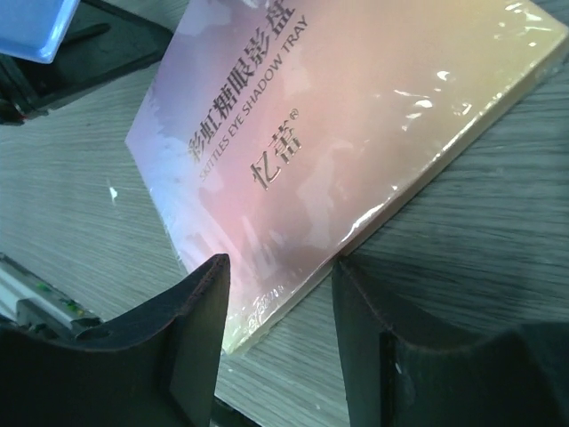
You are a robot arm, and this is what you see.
Query: Measure the straight-line distance from pixel (x=280, y=29) to pixel (x=458, y=322). Measure in mm.
Result: About 127 mm
Query: Depth of pixel (x=263, y=207) from the viewer? Measure in mm.
Result: About 163 mm
Query: Compute the norm of the vector from pixel (x=84, y=102) to pixel (x=395, y=313). Measure in mm.
Result: About 311 mm
Query: Which is closer: pixel (x=172, y=386), pixel (x=458, y=322)?
Result: Pixel (x=172, y=386)
Query: Work out how far pixel (x=280, y=29) is from the camera's viewpoint. Measure in mm.
Result: About 154 mm
Query: Estimate the true distance between pixel (x=172, y=386) and pixel (x=263, y=207). Measure in mm.
Result: About 97 mm
Query: Can you tell how far pixel (x=395, y=313) is from the camera? Measure in mm.
Result: About 87 mm
Query: Quick one: pixel (x=295, y=250) or pixel (x=84, y=102), which is farther out from the camera?
Result: Pixel (x=84, y=102)
